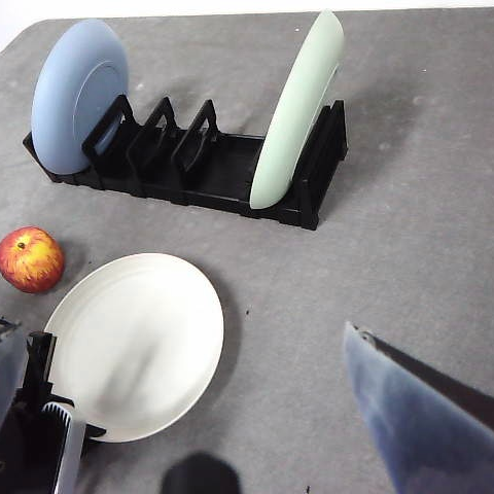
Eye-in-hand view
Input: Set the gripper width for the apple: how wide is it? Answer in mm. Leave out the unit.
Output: 80
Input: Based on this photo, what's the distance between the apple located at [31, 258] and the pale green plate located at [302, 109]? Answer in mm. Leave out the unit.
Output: 331
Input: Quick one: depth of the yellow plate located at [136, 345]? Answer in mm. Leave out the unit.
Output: 482
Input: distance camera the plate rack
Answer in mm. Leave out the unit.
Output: 595
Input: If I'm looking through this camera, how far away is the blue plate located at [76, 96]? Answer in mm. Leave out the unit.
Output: 529
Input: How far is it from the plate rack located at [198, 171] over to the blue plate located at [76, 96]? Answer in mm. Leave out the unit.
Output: 171
